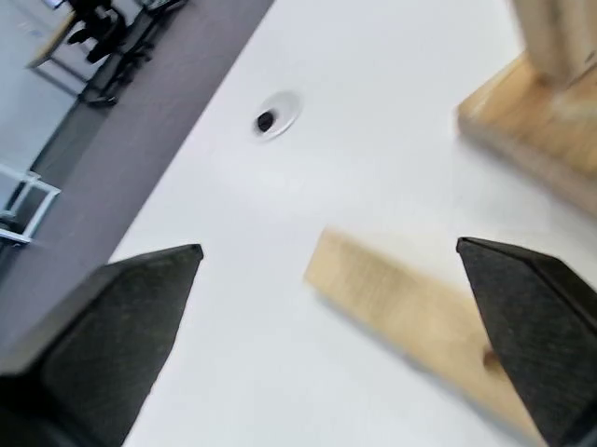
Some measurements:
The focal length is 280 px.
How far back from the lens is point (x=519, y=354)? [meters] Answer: 0.067 meters
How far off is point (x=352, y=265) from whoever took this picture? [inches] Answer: 6.8 inches
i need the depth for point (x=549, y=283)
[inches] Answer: 2.4 inches
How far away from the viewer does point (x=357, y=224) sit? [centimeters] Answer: 18.9 centimeters
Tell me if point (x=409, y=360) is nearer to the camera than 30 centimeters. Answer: yes
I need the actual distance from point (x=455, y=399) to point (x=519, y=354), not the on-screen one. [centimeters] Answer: 8.1 centimeters
